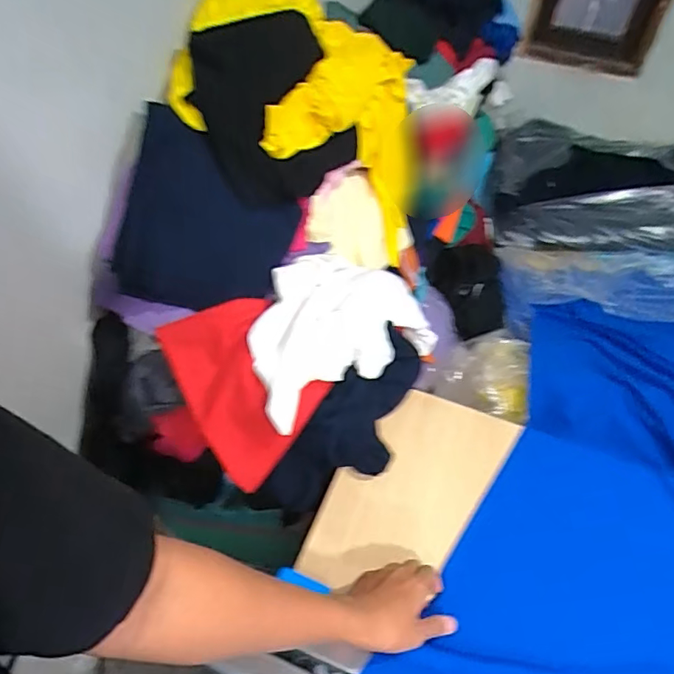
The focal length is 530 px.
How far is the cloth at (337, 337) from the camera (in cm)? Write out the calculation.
Edges: (254, 373), (409, 287)
Physical size ≈ 29.1 cm
Apparent size = √((409 - 254)² + (373 - 287)²) = 177 px
Distance from the camera = focal length × physical size / apparent size = 530 × 29.1 / 177 = 87.1 cm
